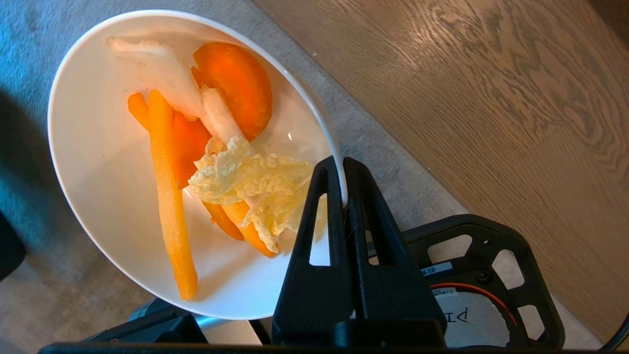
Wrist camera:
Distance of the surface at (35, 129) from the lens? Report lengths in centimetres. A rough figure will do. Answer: 81 centimetres
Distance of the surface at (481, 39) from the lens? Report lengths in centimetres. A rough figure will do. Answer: 62 centimetres
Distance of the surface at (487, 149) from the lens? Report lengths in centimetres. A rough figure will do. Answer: 70 centimetres
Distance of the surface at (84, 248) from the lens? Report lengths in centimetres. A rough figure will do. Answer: 93 centimetres
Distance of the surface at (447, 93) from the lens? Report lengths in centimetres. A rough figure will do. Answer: 67 centimetres
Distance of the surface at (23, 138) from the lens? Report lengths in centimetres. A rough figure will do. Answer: 82 centimetres
